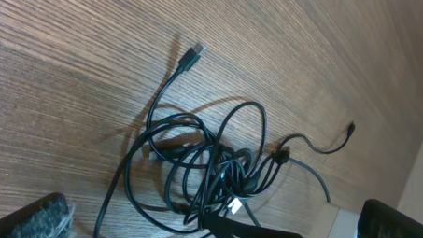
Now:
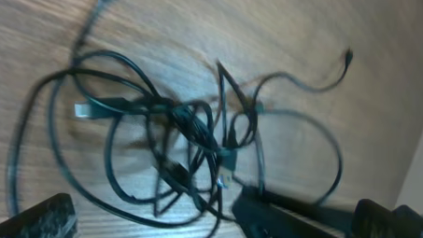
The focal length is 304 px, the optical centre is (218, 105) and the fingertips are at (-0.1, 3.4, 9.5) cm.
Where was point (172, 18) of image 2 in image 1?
[198, 83]
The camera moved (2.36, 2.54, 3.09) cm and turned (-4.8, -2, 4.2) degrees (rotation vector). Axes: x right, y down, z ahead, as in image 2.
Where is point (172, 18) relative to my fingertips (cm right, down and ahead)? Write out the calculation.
Same point in image 1: (198, 83)
Lens distortion: small
With the camera's turn undone = (198, 83) rotated by (4.8, 2, -4.2) degrees = (206, 58)
Shift in y = 58 - 18 = 40 px
Pixels from centre = 58 - 105 = -47 px
Depth = (focal length * move down - pixels from centre * move ahead) / shift = (304 * 2.54 - (-47) * 3.09) / 40 = (772.16 - (-145.23)) / 40 = 917.39 / 40 = 22.9 cm
Right of the camera = (x - centre x) * depth / focal length = (172 - 218) * 22.9 / 304 = -3.5 cm
Down from the camera = (y - centre y) * depth / focal length = (18 - 105) * 22.9 / 304 = -6.6 cm
Offset = (right, down, depth) - fingertips = (-3.5, -6.6, 22.9) - (-0.1, 3.4, 9.5) = (-3.4, -10.0, 13.4) cm
Between the fingers? no
